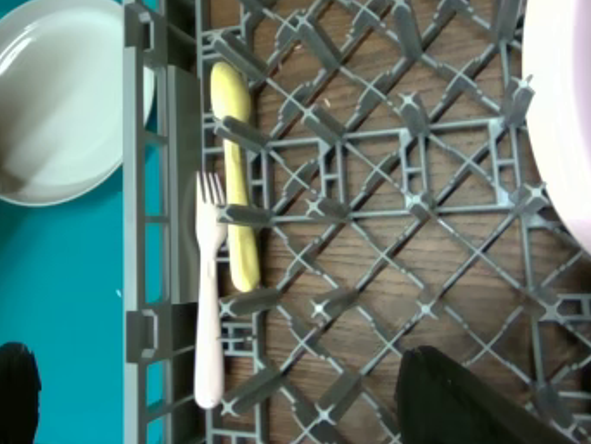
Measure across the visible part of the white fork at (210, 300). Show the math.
Actual span ≈ 15.5 cm
Opposite edges: (209, 406), (212, 173)
Apparent span = √((212 - 209)² + (406 - 173)²) = 233 px
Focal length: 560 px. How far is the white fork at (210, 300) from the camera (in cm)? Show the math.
Depth = focal length · actual span / apparent span = 560 · 15.5 / 233 = 37.3 cm
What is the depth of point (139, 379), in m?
0.320
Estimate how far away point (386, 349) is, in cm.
34.9
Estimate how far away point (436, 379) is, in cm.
7.9
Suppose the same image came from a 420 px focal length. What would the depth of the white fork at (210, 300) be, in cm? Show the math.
Depth = focal length · actual span / apparent span = 420 · 15.5 / 233 = 27.9 cm
